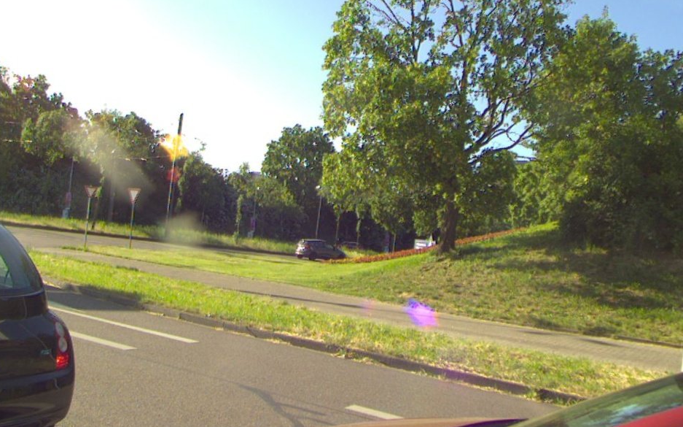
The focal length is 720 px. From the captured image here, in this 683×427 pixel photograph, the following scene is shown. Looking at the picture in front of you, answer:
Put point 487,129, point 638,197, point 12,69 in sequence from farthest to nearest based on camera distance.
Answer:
point 12,69, point 487,129, point 638,197

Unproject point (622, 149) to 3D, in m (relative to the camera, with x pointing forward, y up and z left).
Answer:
(20.73, 1.63, -7.61)

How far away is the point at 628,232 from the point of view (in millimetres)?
21123

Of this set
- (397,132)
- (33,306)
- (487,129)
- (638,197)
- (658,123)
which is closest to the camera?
(33,306)

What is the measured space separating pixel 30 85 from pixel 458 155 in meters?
66.1

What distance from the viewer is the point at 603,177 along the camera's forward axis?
2323cm

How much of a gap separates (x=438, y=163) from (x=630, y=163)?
5.75 m

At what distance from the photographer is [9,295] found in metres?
3.88

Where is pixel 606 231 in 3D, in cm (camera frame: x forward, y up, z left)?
(2186, -51, -764)

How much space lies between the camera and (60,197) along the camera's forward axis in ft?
239

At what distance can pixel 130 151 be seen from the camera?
4499cm

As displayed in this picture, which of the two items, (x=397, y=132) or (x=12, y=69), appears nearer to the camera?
(x=397, y=132)

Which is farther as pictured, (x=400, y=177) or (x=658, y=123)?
(x=400, y=177)

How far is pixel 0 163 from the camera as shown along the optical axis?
68277 millimetres

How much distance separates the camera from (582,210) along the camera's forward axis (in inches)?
917

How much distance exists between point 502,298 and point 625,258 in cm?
408

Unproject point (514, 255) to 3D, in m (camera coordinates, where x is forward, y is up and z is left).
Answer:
(23.33, -1.30, -5.40)

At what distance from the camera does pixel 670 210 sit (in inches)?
811

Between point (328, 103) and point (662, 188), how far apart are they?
9.73m

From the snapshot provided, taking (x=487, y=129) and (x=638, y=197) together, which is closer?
(x=638, y=197)

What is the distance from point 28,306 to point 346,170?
60.2 feet

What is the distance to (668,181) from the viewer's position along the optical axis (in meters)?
20.4

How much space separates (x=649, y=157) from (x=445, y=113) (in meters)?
5.84
